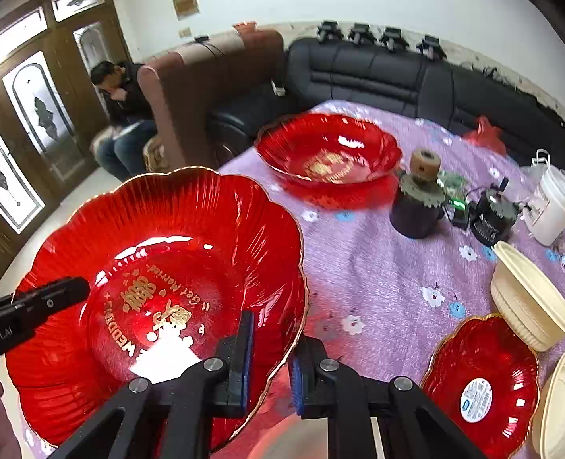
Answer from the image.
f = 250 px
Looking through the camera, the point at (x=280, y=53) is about 53.6 inches away.
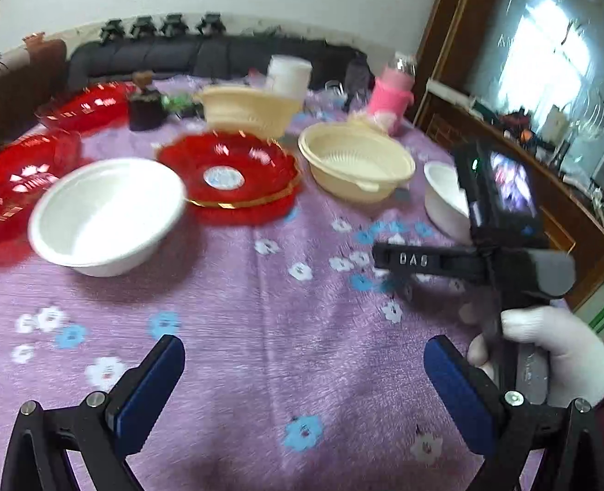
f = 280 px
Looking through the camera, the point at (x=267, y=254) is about 9.4 inches away.
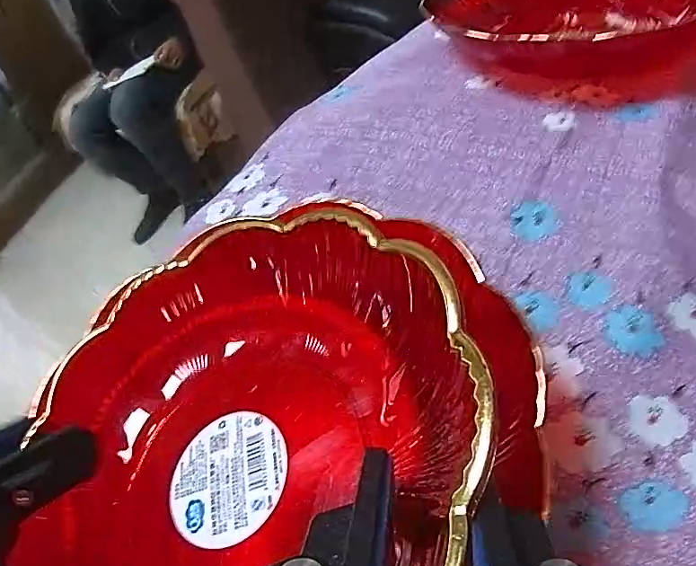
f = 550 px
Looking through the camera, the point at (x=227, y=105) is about 55.0 inches away.
